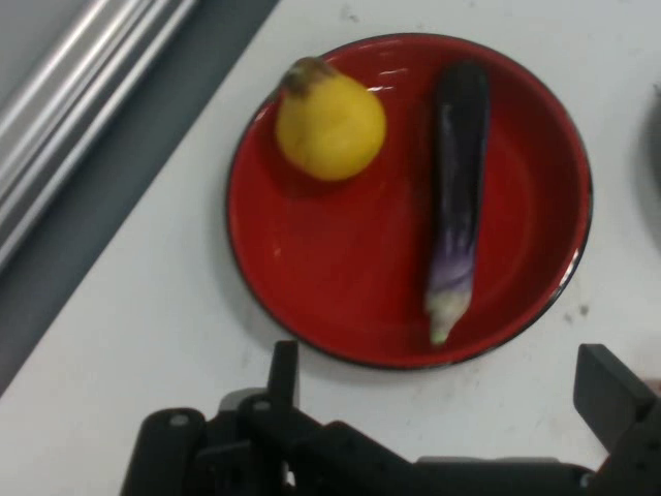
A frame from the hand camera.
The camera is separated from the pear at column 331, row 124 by 41 cm.
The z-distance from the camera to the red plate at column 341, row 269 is 43 cm.
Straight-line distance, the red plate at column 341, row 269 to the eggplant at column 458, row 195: 9 cm.
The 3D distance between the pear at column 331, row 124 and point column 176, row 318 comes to 17 cm.
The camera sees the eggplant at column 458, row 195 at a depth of 41 cm.
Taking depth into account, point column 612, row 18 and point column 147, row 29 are 35 cm apart.
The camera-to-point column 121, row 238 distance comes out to 46 cm.
